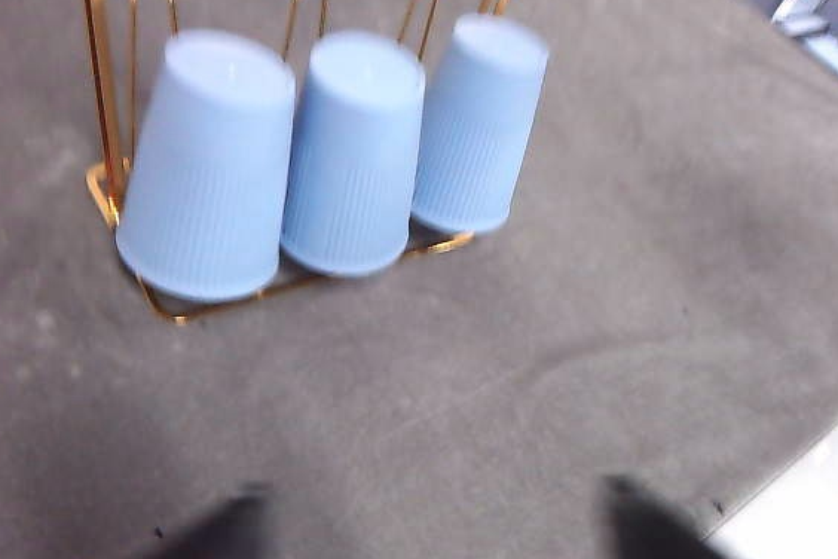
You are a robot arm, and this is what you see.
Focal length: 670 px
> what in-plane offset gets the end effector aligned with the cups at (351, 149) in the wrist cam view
Approximately 4.4 cm to the left and 4.1 cm up.
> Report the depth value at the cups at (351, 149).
Roughly 33.0 cm.
